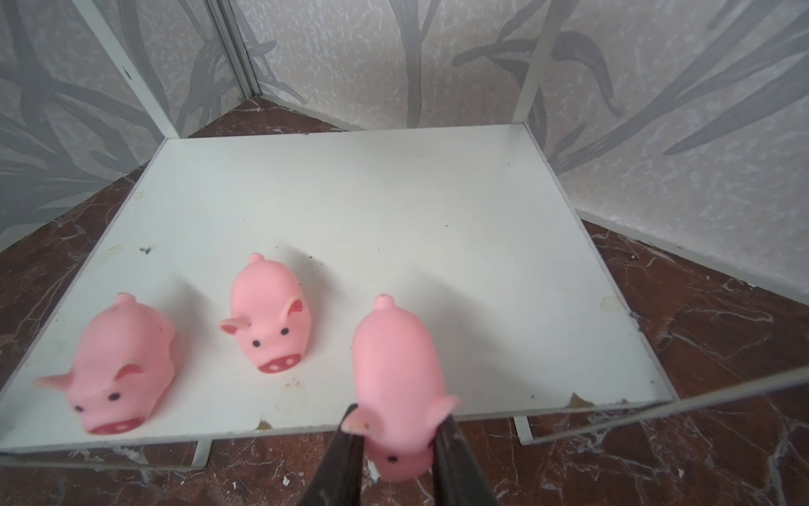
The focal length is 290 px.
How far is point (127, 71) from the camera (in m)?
0.191
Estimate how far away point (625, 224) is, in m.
0.408
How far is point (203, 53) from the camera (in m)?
0.540
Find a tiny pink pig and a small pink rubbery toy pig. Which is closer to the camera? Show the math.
Tiny pink pig: at (268, 324), depth ~ 11.5 cm
Small pink rubbery toy pig: at (405, 405), depth ~ 7.9 cm
Compare the depths: 7.9 < 11.5
Closer: small pink rubbery toy pig
